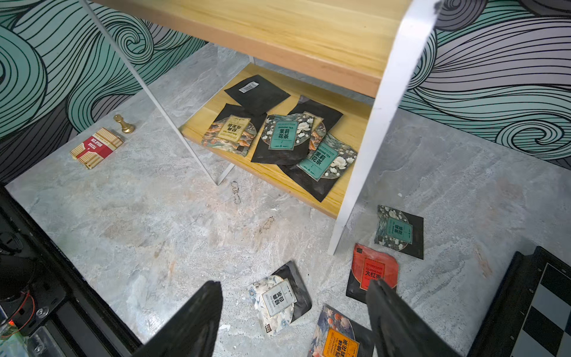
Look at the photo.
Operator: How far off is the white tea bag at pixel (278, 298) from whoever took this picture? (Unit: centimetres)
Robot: Estimated at 34.2 centimetres.
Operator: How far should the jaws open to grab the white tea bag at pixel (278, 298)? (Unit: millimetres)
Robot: That'd be about 90 millimetres.
